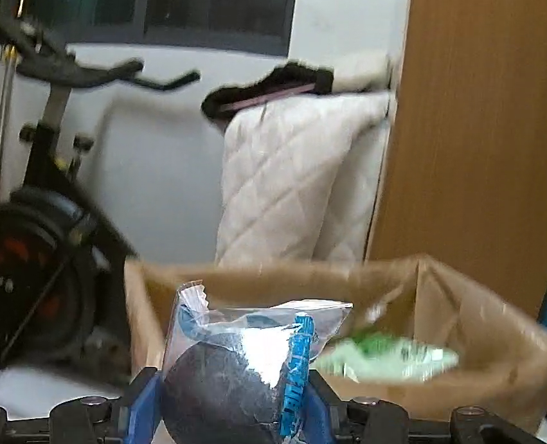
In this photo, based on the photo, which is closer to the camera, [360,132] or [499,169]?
[499,169]

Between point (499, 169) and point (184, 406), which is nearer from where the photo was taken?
point (184, 406)

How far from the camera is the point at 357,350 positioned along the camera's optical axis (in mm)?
395

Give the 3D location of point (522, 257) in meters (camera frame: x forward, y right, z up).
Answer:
(0.694, 0.397, -0.047)

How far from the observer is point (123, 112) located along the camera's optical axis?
1.420 metres

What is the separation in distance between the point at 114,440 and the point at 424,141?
26.46 inches

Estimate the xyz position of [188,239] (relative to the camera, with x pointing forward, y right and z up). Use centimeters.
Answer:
(144.4, -25.7, -5.3)

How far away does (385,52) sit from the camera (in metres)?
0.977

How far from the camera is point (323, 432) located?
0.343 feet

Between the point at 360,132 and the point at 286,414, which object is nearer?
the point at 286,414

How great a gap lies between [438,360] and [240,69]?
1.115m

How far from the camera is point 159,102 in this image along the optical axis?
4.555ft

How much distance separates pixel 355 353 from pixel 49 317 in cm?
113.3

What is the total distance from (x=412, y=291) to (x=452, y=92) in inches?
13.77

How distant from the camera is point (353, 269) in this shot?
45.2 centimetres

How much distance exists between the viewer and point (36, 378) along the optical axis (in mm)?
1298

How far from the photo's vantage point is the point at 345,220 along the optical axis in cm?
90.6

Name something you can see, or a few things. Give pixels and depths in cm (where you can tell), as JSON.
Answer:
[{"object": "open cardboard box", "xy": [488, 339], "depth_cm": 37.1}, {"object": "clear-wrapped dark ball snack", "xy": [222, 410]}]
